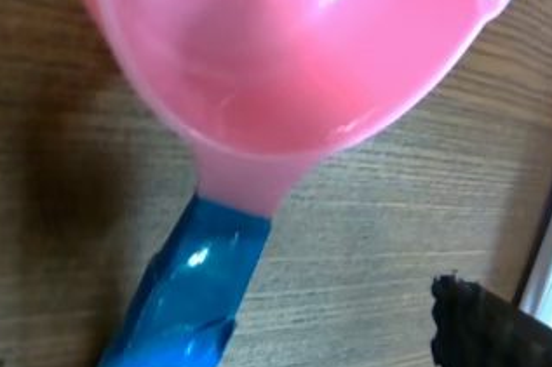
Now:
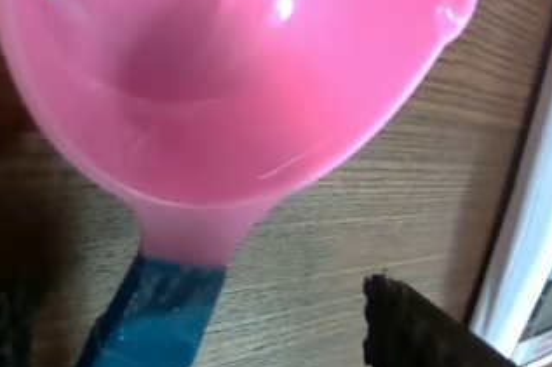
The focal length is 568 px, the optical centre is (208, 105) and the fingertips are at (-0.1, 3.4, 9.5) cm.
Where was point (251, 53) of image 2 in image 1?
[302, 27]
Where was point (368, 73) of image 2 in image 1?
[409, 48]
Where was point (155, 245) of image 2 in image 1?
[211, 187]
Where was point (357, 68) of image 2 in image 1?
[400, 43]
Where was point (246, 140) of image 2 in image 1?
[296, 101]
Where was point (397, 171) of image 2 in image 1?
[440, 161]
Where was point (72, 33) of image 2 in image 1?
[143, 0]
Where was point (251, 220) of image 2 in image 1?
[298, 175]
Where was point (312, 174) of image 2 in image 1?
[355, 138]
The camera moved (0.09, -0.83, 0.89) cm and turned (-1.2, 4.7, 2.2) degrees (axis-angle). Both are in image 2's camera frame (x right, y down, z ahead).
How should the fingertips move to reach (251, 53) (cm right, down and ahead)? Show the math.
Match in image 1: (302, 27)
Lens distortion: small
Without the rotation = (302, 27) rotated by (1.2, -4.7, -2.2) degrees = (252, 13)
Disparity in y = 13 - 53 = -40 px
Pixels from centre = 13 - 105 = -92 px
Depth = (focal length × move down - pixels from centre × move ahead) / disparity = (568 × (-0.83) - (-92) × 0.89) / (-40) = (-471.44 - (-81.88)) / (-40) = -389.56 / (-40) = 9.7 cm
Right of the camera = (x - centre x) × depth / focal length = (251 - 208) × 9.7 / 568 = 0.7 cm
Down from the camera = (y - centre y) × depth / focal length = (53 - 105) × 9.7 / 568 = -0.9 cm
From the fingertips = (right, down, depth) - fingertips = (0.7, -0.9, 9.7) - (-0.1, 3.4, 9.5) = (0.8, -4.3, 0.2) cm
Would the fingertips close on that exact spot? no
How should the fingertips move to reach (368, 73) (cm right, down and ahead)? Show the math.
Match in image 1: (409, 48)
Lens distortion: small
Without the rotation = (409, 48) rotated by (1.2, -4.7, -2.2) degrees = (356, 31)
Disparity in y = 31 - 73 = -42 px
Pixels from centre = 31 - 105 = -74 px
Depth = (focal length × move down - pixels from centre × move ahead) / disparity = (568 × (-0.83) - (-74) × 0.89) / (-42) = (-471.44 - (-65.86)) / (-42) = -405.58 / (-42) = 9.7 cm
Right of the camera = (x - centre x) × depth / focal length = (368 - 208) × 9.7 / 568 = 2.7 cm
Down from the camera = (y - centre y) × depth / focal length = (73 - 105) × 9.7 / 568 = -0.5 cm
From the fingertips = (right, down, depth) - fingertips = (2.7, -0.5, 9.7) - (-0.1, 3.4, 9.5) = (2.8, -3.9, 0.2) cm
Would the fingertips close on that exact spot? no
